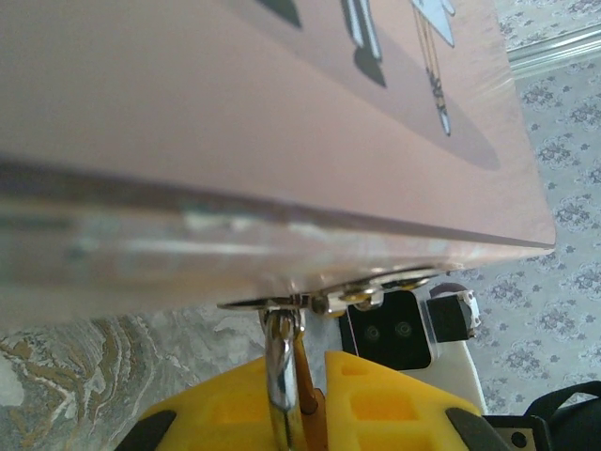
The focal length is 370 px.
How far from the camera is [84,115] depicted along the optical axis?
31 mm

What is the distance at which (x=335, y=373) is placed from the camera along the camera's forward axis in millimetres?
73

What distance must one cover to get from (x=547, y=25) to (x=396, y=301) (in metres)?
0.69

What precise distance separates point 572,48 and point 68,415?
0.87 meters

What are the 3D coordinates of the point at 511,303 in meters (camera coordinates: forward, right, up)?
(0.635, 0.359, -0.134)

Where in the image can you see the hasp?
(282,303)

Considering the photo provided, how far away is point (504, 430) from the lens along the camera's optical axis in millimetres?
163

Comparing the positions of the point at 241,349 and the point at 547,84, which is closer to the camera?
the point at 241,349

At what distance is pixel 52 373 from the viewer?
0.376 ft

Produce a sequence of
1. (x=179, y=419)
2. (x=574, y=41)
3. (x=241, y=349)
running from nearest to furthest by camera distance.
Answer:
(x=179, y=419) < (x=241, y=349) < (x=574, y=41)

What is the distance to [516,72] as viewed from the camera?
2.286ft

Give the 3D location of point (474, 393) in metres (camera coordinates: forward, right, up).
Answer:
(0.182, 0.084, -0.083)

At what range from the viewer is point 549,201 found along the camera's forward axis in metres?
0.65

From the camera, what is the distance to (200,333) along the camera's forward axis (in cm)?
18.7

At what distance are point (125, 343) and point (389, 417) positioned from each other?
0.12 metres

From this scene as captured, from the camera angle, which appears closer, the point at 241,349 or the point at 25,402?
the point at 25,402

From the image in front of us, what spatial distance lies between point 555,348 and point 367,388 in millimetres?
687

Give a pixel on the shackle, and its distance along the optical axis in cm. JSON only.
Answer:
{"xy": [282, 376], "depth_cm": 6.4}

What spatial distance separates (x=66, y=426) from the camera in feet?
0.38
